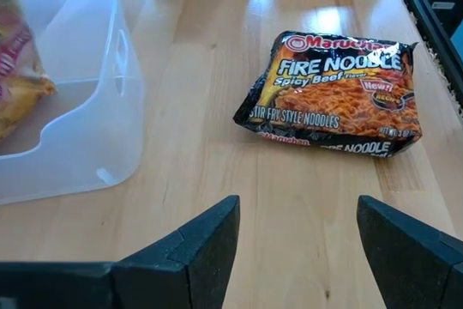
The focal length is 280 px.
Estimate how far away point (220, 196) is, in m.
0.203
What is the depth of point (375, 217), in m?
0.089
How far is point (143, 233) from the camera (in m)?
0.186
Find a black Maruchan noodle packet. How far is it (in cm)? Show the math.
Position in the image: (329, 99)
Opposite edges: (258, 79), (415, 103)
Size in pixels = √((415 − 258)² + (103 − 79)²) = 159 px
Physical size ≈ 12.6 cm
Distance = focal length × physical size ÷ size in pixels = 280 × 12.6 ÷ 159 = 22.2 cm
